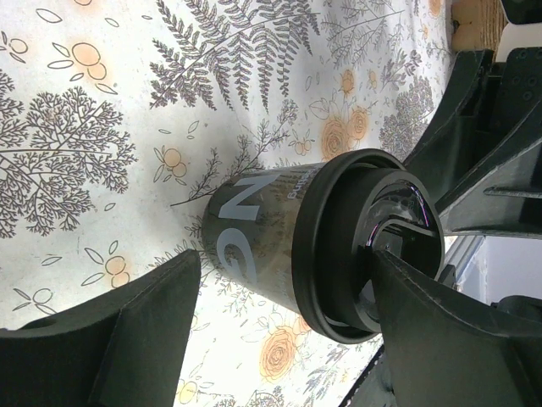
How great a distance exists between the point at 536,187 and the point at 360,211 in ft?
0.422

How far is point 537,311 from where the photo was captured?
39.2cm

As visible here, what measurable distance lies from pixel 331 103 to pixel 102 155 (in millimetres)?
189

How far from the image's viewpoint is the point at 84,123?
16.6 cm

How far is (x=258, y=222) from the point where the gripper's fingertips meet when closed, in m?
0.021

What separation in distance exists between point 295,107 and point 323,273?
0.161 metres

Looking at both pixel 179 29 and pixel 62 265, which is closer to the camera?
pixel 62 265

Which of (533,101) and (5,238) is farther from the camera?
(533,101)

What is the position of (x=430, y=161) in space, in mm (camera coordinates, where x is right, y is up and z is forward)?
(96, 25, 214)

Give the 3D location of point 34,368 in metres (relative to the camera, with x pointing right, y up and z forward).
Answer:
(-0.036, -0.025, 0.056)

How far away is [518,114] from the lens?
205mm

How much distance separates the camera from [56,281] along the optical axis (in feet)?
0.530

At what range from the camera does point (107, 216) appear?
0.575ft

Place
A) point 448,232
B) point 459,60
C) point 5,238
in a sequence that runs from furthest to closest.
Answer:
point 459,60
point 448,232
point 5,238

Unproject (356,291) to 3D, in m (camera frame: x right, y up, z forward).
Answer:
(0.032, -0.033, 0.136)

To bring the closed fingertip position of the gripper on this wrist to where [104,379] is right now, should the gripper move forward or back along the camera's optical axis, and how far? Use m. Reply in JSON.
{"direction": "back", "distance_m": 0.073}

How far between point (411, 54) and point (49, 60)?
36.6 centimetres

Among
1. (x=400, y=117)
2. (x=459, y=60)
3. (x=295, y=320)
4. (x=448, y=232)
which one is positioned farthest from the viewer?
(x=400, y=117)

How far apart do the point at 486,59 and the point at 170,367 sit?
23.7 centimetres

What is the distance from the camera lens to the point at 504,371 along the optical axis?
5.5 centimetres

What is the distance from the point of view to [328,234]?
13.7 centimetres

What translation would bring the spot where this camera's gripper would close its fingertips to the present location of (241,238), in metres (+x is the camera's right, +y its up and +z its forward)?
(-0.020, 0.004, 0.024)

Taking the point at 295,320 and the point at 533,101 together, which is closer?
the point at 533,101

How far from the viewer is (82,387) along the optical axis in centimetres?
6.8

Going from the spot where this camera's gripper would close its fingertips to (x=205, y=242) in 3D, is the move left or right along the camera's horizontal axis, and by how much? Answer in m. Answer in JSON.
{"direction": "left", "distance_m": 0.044}

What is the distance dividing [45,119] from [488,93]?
238 millimetres

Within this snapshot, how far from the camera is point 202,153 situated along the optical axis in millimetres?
211
